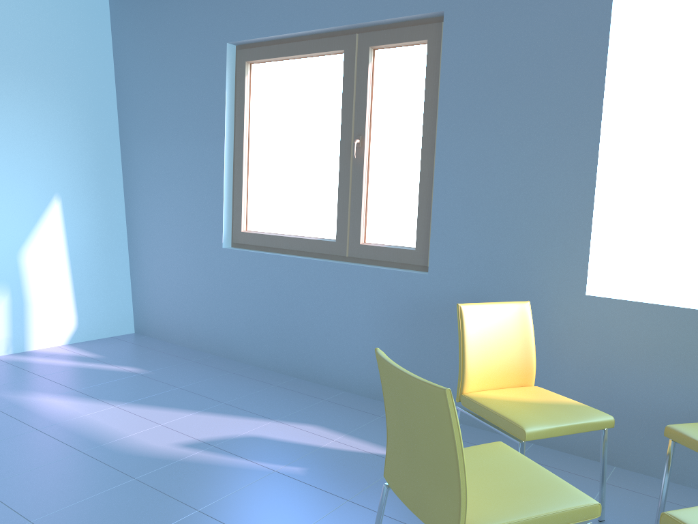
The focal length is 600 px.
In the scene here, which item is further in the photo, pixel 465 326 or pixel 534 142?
pixel 534 142

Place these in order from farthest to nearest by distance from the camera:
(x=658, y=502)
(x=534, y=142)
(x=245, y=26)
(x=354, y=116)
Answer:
(x=245, y=26) > (x=354, y=116) > (x=534, y=142) > (x=658, y=502)

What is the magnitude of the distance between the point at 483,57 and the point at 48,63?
290 cm

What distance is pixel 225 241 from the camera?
3877mm

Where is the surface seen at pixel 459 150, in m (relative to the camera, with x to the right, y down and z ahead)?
(0.53, -0.53, 2.87)

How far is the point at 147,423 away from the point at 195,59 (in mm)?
2318

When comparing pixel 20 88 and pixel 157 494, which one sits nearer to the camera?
pixel 157 494

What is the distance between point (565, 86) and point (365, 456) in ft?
5.84

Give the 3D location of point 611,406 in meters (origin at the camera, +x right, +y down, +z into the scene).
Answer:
(1.11, 0.61, 2.56)

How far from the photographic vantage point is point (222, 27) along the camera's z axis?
373 centimetres

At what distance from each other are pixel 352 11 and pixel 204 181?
4.73 feet

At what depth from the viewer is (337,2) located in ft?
10.6

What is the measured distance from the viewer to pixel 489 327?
2.34m

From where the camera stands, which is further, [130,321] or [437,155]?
[130,321]

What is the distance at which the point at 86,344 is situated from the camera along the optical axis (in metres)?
4.10

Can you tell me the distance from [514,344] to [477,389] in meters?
0.24

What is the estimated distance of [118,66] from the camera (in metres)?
4.36

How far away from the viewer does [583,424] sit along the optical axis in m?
2.02

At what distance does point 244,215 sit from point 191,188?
460 mm

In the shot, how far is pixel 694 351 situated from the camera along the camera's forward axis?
7.75 ft

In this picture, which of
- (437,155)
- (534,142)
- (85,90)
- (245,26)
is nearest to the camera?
(534,142)

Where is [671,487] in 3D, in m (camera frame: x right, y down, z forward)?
(1.28, 0.89, 2.40)

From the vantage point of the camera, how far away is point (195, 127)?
3.93 m
